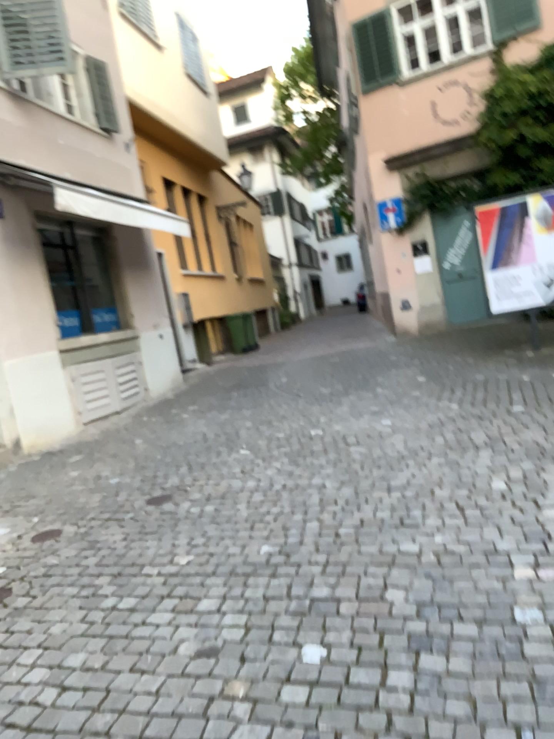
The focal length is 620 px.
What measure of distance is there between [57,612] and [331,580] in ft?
4.21

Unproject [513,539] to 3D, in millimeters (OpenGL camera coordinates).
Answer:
(1147, -860, -3000)

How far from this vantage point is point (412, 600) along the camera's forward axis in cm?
257

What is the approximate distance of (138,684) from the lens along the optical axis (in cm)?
225

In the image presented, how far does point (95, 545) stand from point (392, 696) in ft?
7.11

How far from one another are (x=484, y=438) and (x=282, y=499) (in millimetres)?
1623

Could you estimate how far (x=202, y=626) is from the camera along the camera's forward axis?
258 cm

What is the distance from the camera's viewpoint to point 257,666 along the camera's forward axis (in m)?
2.25

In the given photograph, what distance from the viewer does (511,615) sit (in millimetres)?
2412

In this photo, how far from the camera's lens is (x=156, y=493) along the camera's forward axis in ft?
14.6

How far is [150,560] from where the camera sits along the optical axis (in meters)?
3.32

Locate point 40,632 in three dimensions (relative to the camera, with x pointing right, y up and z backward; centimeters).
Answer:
(-103, -119, -273)

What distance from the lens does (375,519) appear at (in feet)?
11.3

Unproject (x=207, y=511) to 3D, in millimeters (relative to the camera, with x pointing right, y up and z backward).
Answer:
(-431, -950, -3955)

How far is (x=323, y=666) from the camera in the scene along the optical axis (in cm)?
221
